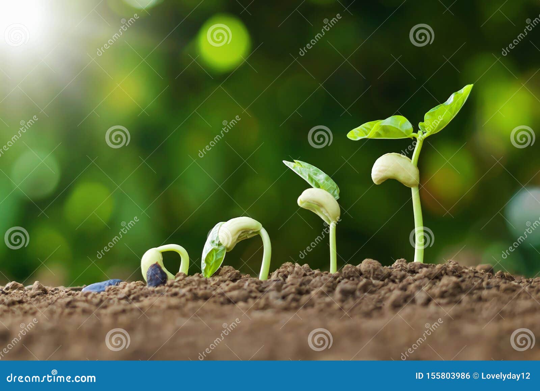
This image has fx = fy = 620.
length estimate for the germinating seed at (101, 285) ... 16 millimeters.
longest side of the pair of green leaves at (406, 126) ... 43 millimeters.
